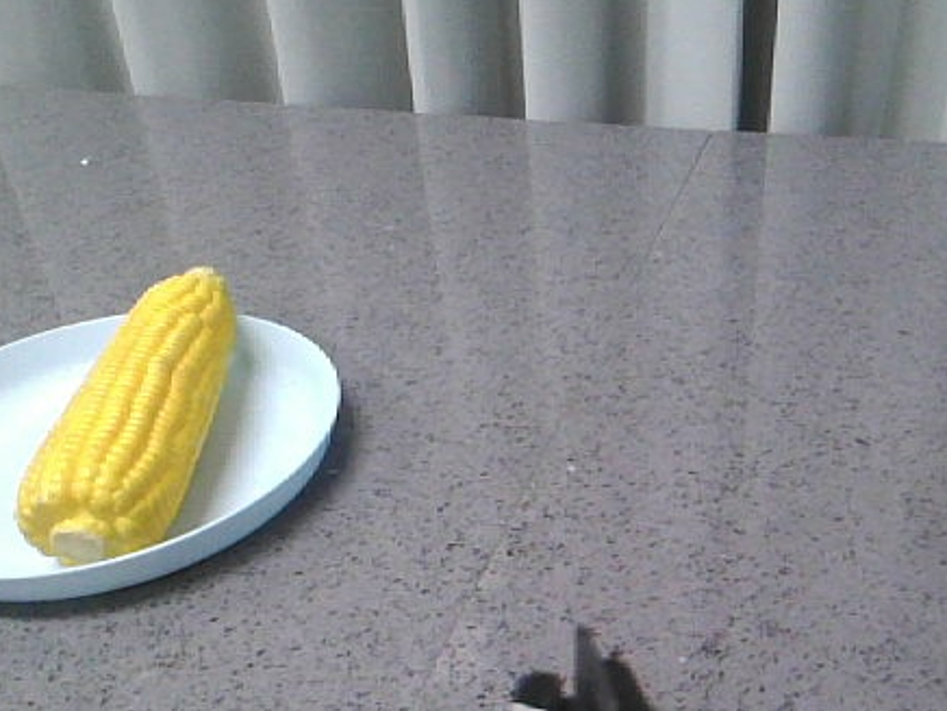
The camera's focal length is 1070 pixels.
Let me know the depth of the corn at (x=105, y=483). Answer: 36.0 cm
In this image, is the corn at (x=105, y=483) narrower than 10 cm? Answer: yes
